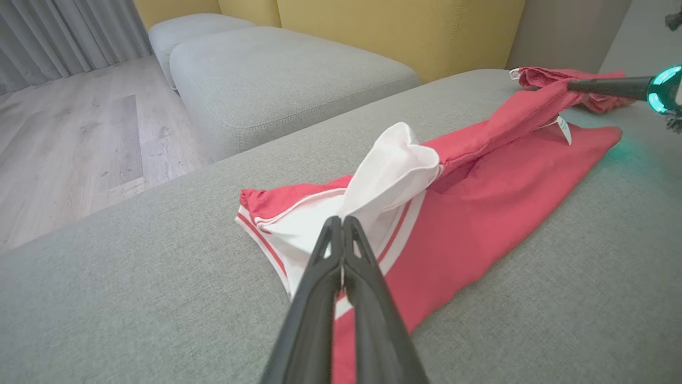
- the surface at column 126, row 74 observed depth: 214 centimetres
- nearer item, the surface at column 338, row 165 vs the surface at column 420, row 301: the surface at column 420, row 301
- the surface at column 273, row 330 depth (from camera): 18 centimetres
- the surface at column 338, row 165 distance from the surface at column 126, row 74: 280 centimetres
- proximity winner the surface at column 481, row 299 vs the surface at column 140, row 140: the surface at column 481, row 299
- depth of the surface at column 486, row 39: 68 centimetres
